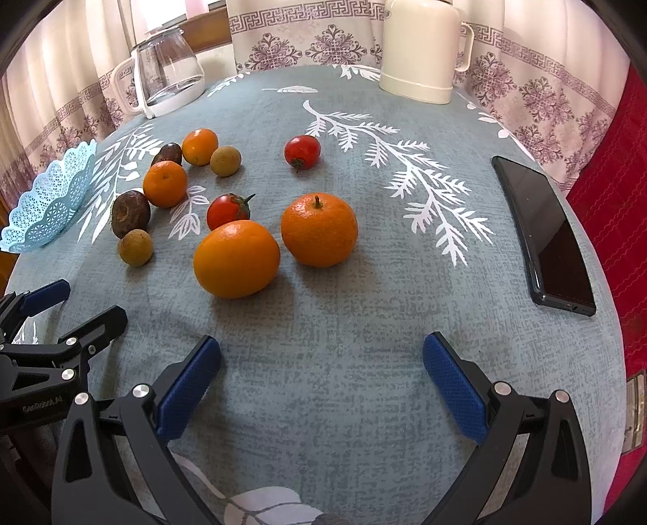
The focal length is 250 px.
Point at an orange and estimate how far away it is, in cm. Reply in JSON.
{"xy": [237, 259], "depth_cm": 10.8}
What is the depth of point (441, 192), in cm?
16.8
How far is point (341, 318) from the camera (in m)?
0.118
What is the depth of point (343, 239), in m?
0.121
